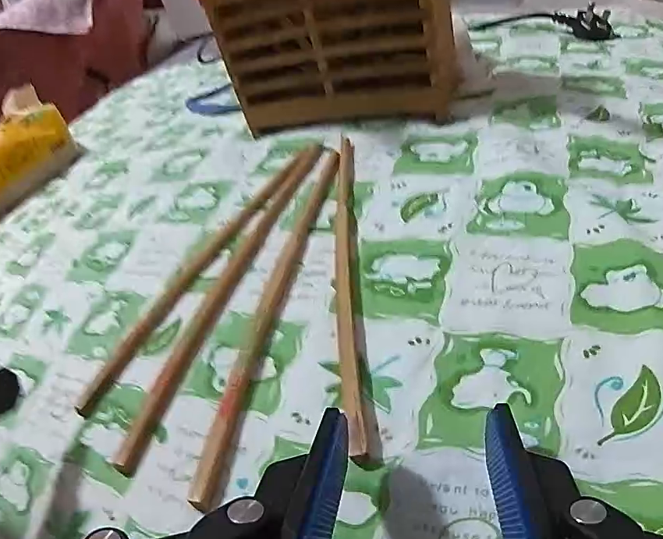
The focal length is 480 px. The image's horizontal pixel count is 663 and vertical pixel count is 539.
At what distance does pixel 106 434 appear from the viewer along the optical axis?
0.565ft

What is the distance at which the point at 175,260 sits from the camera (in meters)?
0.246

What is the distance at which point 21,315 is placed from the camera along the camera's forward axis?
0.259 meters

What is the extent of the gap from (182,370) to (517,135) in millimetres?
206

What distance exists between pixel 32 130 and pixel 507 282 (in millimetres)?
464

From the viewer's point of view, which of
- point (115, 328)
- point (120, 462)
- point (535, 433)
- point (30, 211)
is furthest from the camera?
point (30, 211)

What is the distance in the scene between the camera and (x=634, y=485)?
10.1 cm

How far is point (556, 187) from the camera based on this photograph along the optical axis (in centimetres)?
20.2

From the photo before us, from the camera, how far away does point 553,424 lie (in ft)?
0.408

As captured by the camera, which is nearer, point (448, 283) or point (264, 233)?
point (448, 283)

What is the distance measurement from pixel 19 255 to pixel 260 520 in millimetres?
350

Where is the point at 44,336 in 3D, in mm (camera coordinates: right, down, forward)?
(-165, 34, 235)

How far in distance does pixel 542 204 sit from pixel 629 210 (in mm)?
40

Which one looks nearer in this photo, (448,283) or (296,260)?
(448,283)

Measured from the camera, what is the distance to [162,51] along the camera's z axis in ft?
8.254

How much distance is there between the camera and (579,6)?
463mm

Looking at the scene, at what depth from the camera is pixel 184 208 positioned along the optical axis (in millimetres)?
284

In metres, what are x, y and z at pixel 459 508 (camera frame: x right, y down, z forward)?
(0.033, 0.065, 0.116)

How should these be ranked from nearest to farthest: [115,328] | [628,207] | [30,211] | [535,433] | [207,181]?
[535,433], [628,207], [115,328], [207,181], [30,211]

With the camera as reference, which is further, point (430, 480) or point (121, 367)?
point (121, 367)

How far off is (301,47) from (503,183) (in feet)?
0.511

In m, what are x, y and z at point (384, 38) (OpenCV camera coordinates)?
(0.026, -0.136, 0.258)

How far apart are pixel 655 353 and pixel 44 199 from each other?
1.556 ft
